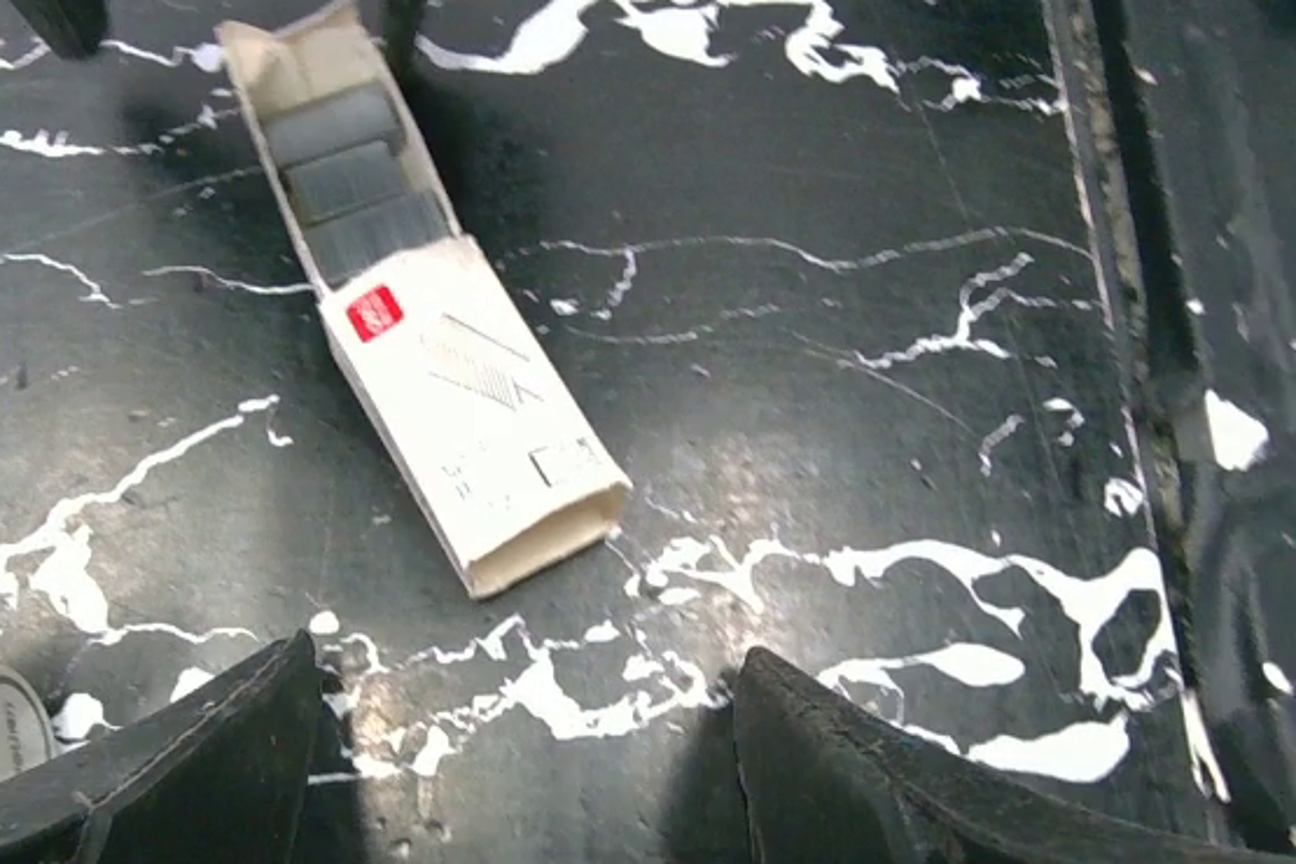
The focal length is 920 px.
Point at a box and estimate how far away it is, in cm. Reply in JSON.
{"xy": [514, 479], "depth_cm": 13.7}
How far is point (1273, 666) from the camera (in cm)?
15.6
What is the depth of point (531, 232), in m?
0.18
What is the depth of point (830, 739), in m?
0.10
